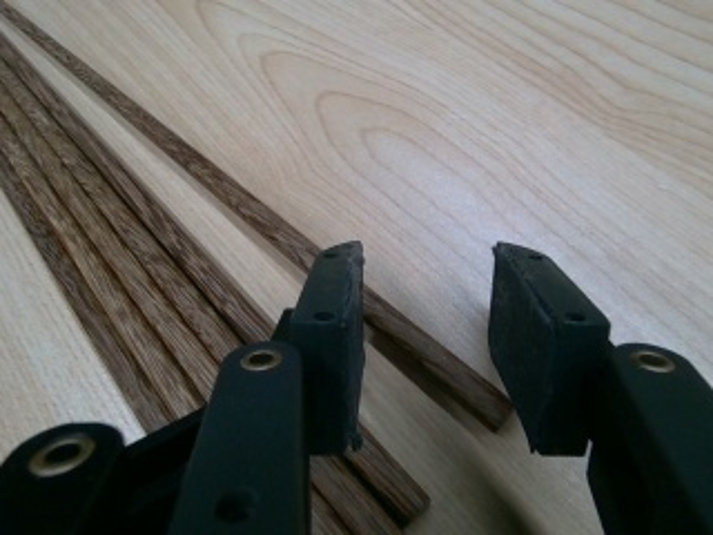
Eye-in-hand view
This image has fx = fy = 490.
What's the camera's distance to pixel [279, 134] in cm? No need to be exact. Answer in JSON.
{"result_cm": 15}
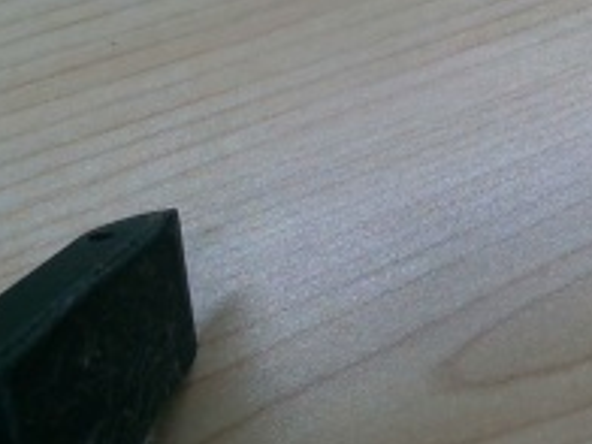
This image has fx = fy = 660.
What's the camera's distance to pixel [179, 49] in cm? No need to be exact. Answer in JSON.
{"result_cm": 13}
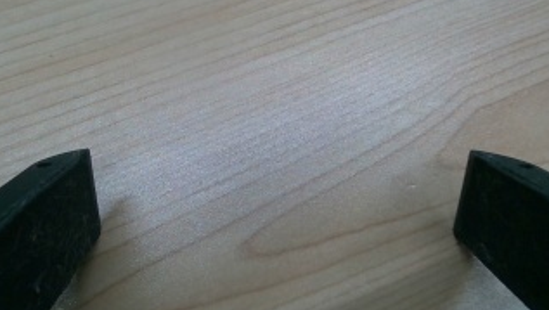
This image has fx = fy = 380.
What's the camera's distance to pixel [146, 116] in cm? No need to be exact. Answer in JSON.
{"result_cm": 11}
